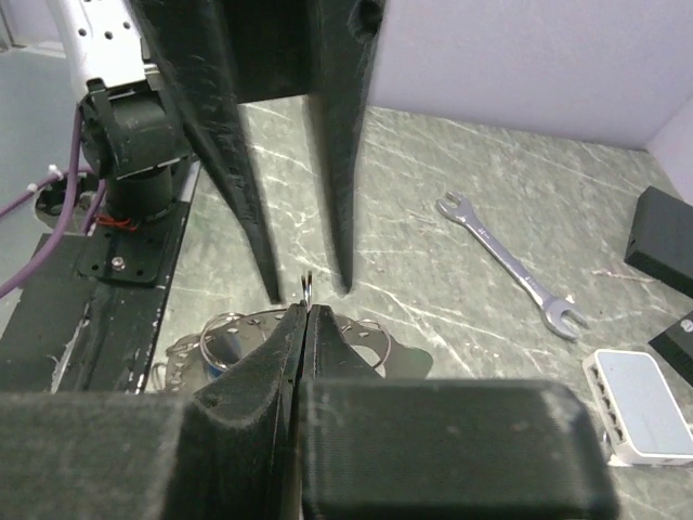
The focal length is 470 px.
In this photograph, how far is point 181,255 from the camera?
0.466 metres

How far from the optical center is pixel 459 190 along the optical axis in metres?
0.625

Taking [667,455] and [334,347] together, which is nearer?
[334,347]

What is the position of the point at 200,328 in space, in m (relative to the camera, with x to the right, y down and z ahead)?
(-0.132, 0.062, 0.421)

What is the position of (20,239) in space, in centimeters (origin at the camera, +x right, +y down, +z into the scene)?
(-31.0, -1.9, 43.1)

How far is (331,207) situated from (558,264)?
1.662 feet

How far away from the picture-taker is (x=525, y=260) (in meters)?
0.567

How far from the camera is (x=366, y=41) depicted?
0.402ft

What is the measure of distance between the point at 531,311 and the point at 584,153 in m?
0.365

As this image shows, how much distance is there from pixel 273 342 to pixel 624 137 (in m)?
0.883

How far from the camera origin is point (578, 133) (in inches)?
31.35

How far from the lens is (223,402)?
2.93 inches

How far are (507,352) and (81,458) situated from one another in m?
0.488

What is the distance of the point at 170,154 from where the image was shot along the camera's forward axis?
1.315 ft

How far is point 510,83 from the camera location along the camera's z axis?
2.352 feet

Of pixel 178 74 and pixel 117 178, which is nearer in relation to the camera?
pixel 178 74
